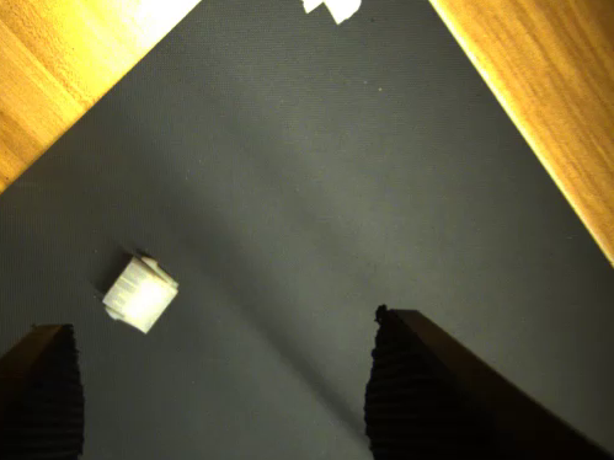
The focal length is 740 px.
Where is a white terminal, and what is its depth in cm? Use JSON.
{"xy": [142, 293], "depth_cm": 28.4}
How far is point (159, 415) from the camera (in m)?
0.294
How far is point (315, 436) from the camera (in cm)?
29.8
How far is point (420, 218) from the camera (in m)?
0.284
